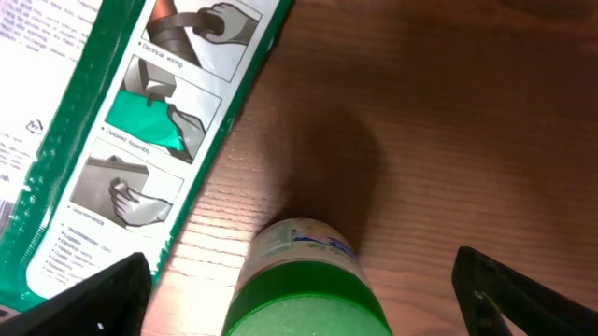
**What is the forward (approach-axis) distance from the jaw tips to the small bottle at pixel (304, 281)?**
0.8 cm

